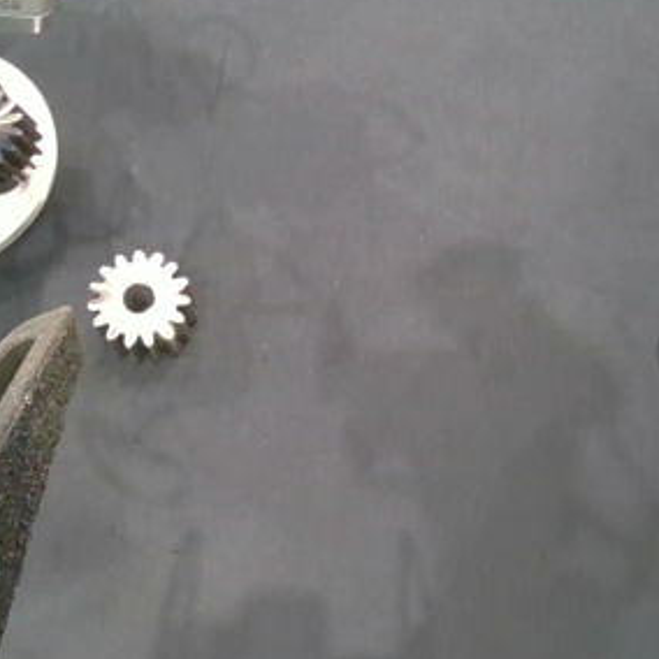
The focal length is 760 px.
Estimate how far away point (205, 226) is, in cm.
40.9
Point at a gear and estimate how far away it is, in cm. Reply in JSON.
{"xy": [142, 295], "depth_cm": 38.7}
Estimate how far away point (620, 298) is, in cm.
40.5
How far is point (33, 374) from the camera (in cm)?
10.4
